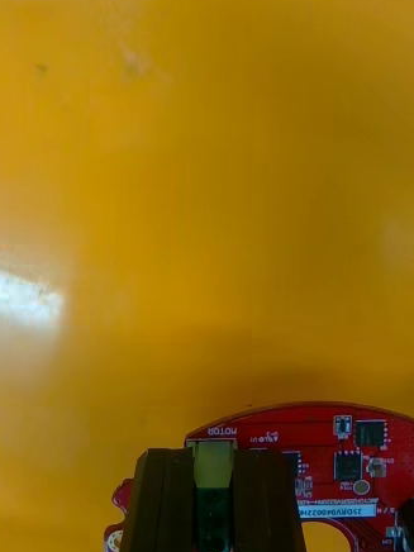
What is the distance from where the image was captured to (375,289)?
121 millimetres

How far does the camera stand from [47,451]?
15.0 centimetres

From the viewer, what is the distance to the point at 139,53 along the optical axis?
0.307ft

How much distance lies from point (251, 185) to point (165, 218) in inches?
0.81

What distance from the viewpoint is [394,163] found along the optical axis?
0.344ft

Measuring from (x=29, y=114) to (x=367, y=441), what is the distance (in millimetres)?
103

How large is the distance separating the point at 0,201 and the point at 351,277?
0.083m

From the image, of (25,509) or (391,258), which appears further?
(25,509)

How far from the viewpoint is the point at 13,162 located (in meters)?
0.105

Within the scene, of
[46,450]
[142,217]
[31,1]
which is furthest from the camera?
[46,450]

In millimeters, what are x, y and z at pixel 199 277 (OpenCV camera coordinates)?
(-2, 0, 120)

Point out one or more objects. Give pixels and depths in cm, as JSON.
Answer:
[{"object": "board", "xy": [357, 448], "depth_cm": 11.7}]

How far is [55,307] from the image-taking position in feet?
0.405

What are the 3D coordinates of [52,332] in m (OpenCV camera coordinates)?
(-0.039, 0.014, 0.128)

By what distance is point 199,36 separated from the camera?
9.2 centimetres

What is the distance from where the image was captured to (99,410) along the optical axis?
0.141 m

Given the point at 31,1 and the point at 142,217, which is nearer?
the point at 31,1

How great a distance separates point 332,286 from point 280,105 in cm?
4.6
